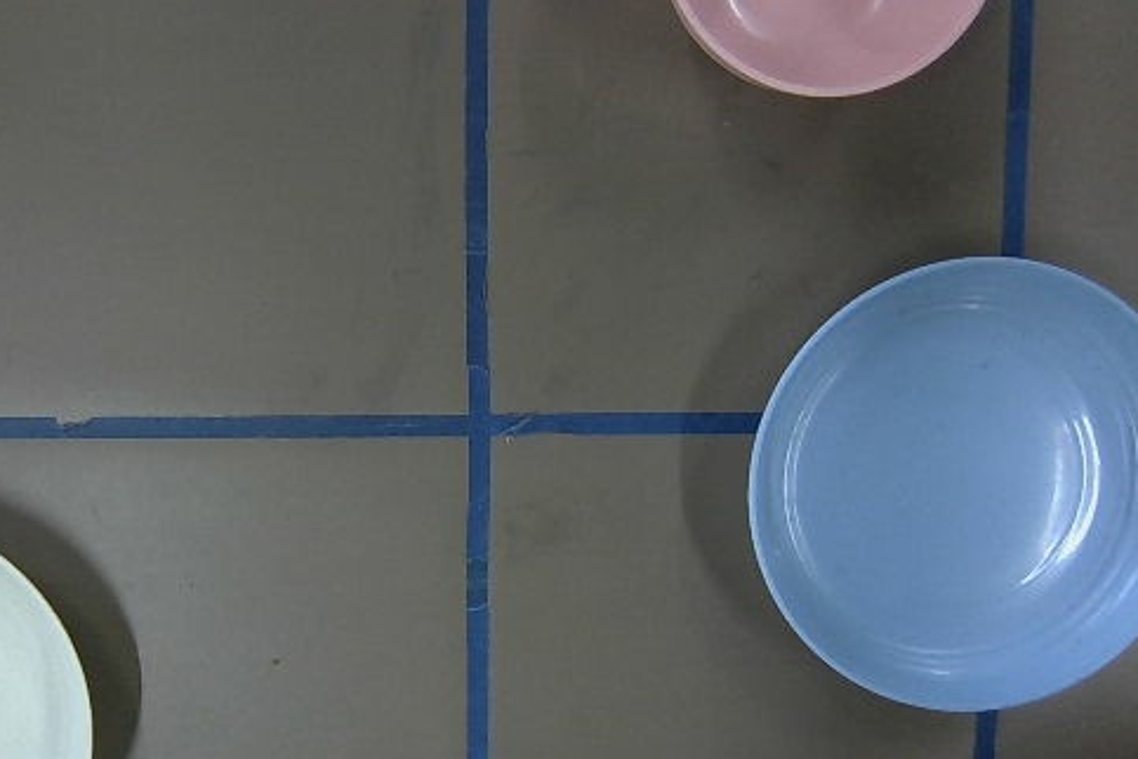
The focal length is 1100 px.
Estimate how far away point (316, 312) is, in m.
0.492
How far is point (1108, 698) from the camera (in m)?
0.513
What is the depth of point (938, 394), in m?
0.492
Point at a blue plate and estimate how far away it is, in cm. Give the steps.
Position in the image: (971, 470)
Endpoints: (971, 258), (971, 708)
Apparent size = 708 - 258 = 450 px
True size ≈ 19.9 cm
Distance from the camera = focal length × true size / apparent size = 1100 × 19.9 / 450 = 48.6 cm
